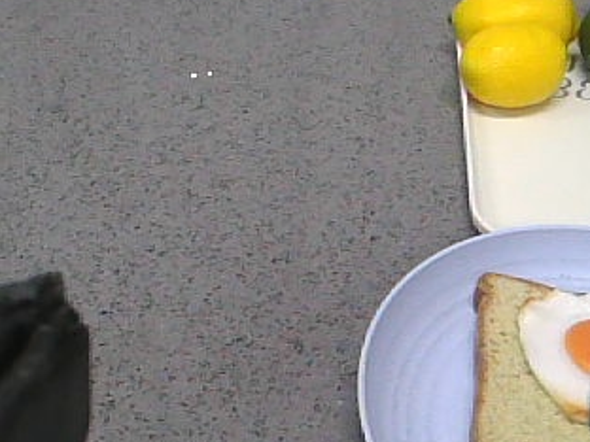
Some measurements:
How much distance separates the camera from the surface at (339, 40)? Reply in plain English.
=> The surface at (339, 40) is at a depth of 69.4 centimeters.
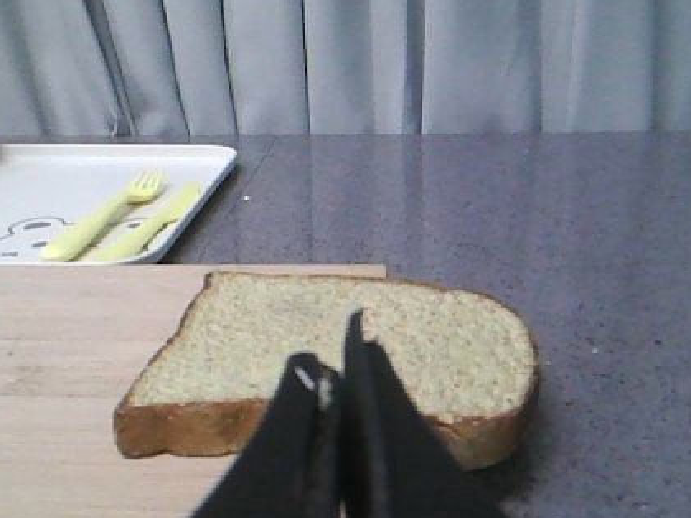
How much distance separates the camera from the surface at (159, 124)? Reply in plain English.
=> The surface at (159, 124) is at a depth of 78.4 centimeters.
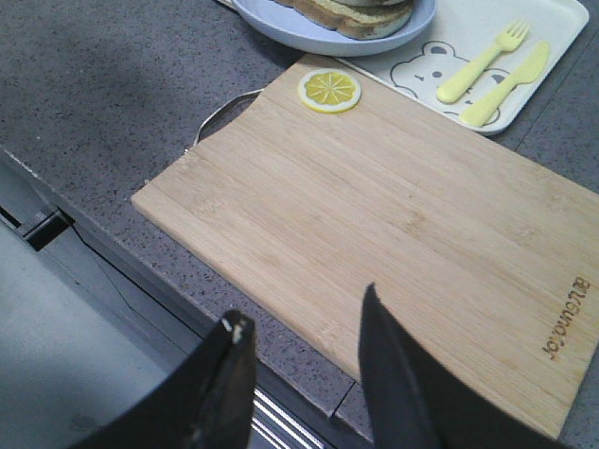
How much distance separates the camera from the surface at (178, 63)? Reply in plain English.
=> The surface at (178, 63) is at a depth of 47.0 centimeters.
